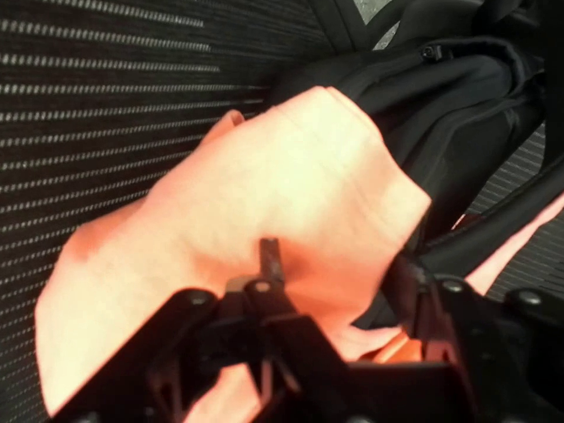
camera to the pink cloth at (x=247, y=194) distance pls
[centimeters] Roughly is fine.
Maybe 16 centimetres.
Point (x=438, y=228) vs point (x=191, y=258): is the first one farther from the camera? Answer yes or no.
yes
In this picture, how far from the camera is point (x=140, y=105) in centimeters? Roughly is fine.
It's 17 centimetres away.
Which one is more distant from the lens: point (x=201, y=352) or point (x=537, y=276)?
Point (x=537, y=276) is further.
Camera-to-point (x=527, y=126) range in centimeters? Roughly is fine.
That's 36 centimetres.
